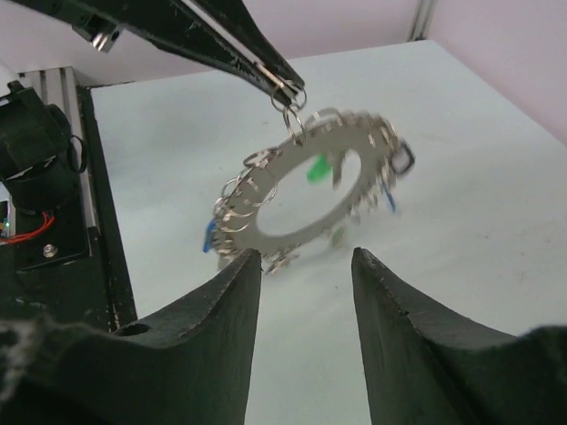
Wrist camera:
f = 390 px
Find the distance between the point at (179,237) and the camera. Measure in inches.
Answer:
18.8 inches
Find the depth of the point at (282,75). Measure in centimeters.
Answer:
18.8 centimeters
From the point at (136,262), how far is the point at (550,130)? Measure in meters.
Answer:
0.702 meters
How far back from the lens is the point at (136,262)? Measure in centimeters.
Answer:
45.1 centimeters
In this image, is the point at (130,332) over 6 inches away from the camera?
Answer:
no
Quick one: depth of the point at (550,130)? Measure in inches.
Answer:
26.0 inches
